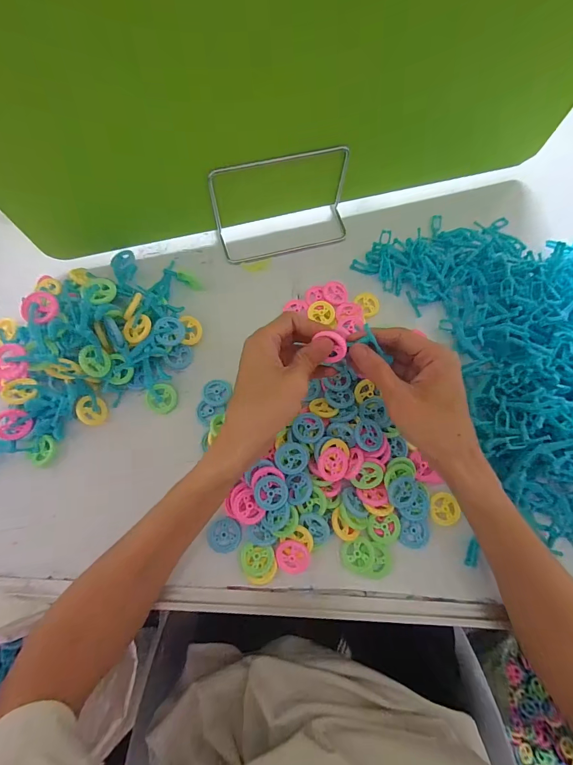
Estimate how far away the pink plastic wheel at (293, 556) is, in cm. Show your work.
Endpoints: (275, 556), (310, 556)
Real size ≈ 3.1 cm
Size in pixels = 310 - 275 = 35 px
Focal length ≈ 340 px
Depth = focal length · real size / size in pixels = 340 · 3.1 / 35 = 30.1 cm
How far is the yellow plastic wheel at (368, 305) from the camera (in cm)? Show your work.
Endpoints: (361, 293), (375, 316)
Real size ≈ 3.1 cm
Size in pixels = √((375 - 361)² + (316 - 293)²) = 27 px
Depth = focal length · real size / size in pixels = 340 · 3.1 / 27 = 39.0 cm
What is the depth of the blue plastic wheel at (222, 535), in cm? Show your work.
Endpoints: (224, 516), (224, 553)
Real size ≈ 3.4 cm
Size in pixels = 553 - 516 = 37 px
Depth = focal length · real size / size in pixels = 340 · 3.4 / 37 = 31.2 cm
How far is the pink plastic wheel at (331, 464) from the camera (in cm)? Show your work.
Endpoints: (332, 446), (332, 483)
Real size ≈ 3.3 cm
Size in pixels = 483 - 446 = 37 px
Depth = focal length · real size / size in pixels = 340 · 3.3 / 37 = 30.3 cm
